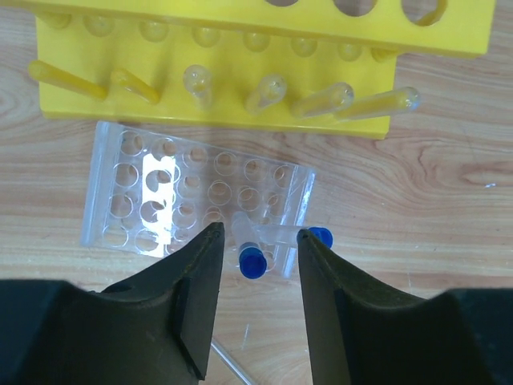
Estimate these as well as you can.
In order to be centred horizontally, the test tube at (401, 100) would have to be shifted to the left.
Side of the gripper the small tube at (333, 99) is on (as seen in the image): right
